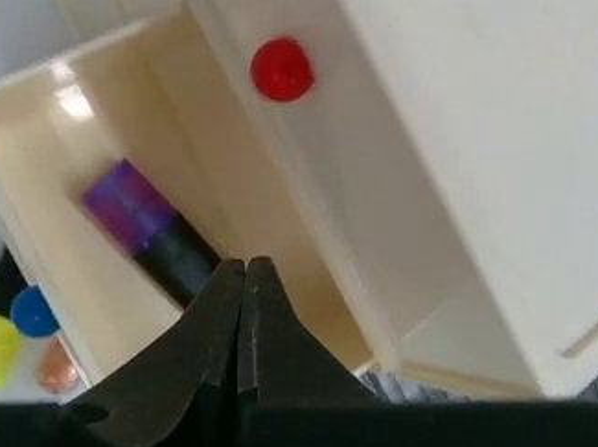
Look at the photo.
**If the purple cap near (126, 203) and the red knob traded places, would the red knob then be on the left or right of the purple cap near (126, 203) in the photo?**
Left

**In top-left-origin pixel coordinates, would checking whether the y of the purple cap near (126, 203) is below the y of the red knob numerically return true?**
No

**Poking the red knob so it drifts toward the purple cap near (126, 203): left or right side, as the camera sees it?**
Right

